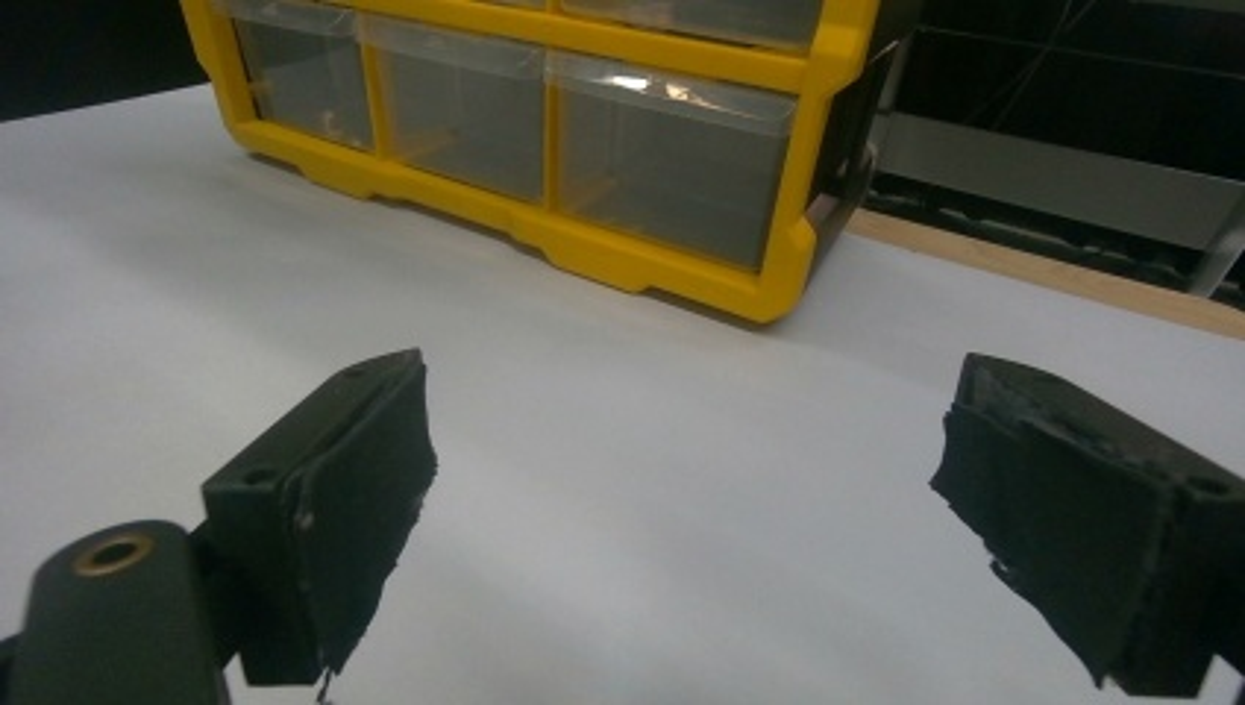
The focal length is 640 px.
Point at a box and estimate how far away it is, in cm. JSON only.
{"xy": [670, 139], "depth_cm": 28.3}
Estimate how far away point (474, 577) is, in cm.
18.9
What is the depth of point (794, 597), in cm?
19.0
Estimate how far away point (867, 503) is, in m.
0.221
